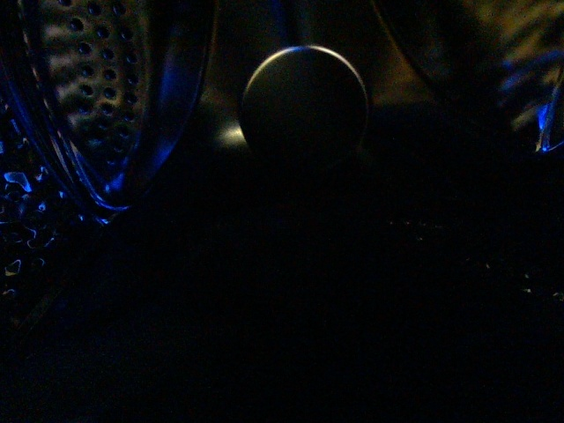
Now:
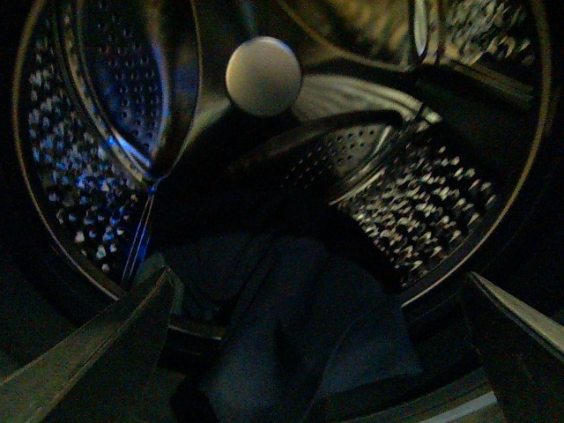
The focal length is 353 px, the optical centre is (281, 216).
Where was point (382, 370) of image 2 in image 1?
out of view
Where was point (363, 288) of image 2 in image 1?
out of view
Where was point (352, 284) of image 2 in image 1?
out of view
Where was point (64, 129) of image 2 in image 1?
out of view
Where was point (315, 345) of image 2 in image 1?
out of view
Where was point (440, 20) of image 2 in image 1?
out of view
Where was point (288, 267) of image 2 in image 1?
out of view
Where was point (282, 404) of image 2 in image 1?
out of view
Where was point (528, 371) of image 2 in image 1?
on the gripper
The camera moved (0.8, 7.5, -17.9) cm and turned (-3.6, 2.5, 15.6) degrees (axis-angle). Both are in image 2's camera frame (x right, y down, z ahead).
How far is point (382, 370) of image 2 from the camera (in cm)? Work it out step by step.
In image 1: out of view, so can't triangulate
Estimated depth ≈ 25.0 cm
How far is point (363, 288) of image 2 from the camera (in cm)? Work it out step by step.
In image 1: out of view, so can't triangulate
Estimated depth ≈ 30.5 cm
